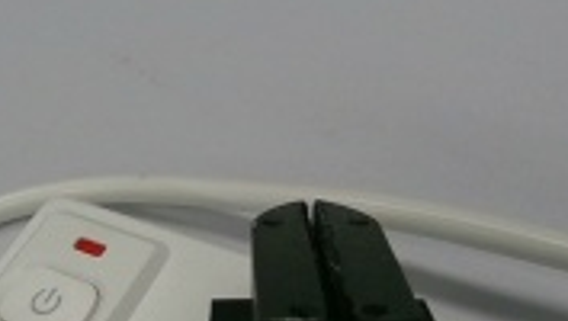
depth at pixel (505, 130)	7.0 in.
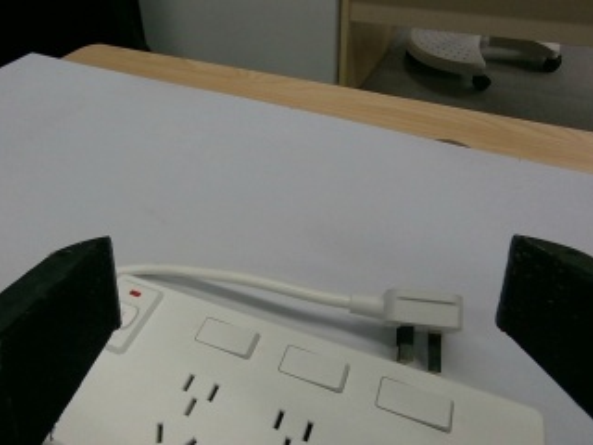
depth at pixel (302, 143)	13.8 in.
